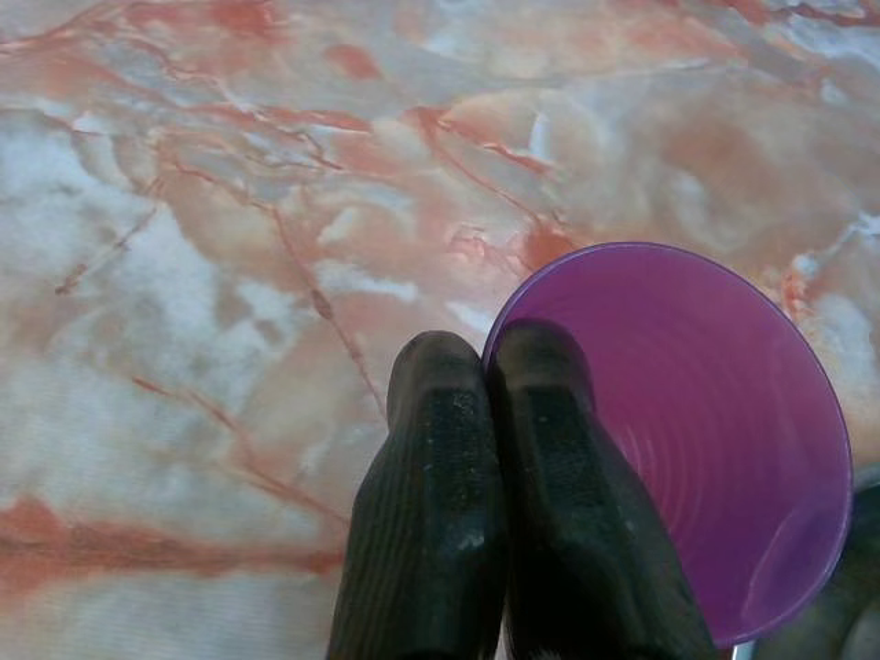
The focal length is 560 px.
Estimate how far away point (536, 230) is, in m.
0.230
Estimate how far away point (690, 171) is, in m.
0.266
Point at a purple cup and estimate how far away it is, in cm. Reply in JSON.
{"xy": [717, 399], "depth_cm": 13.0}
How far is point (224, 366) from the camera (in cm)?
17.7
